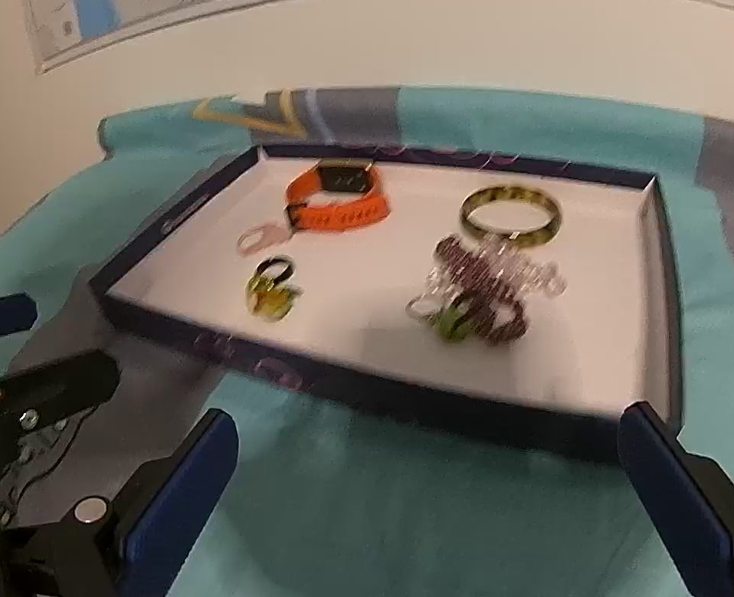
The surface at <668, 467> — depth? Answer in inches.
3.0in
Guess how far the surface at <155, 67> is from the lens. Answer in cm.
47.8cm
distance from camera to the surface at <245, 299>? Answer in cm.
25.5cm
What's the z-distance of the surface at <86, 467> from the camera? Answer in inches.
7.3in
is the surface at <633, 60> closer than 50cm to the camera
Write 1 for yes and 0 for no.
1
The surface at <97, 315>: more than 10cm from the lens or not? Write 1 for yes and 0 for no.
1
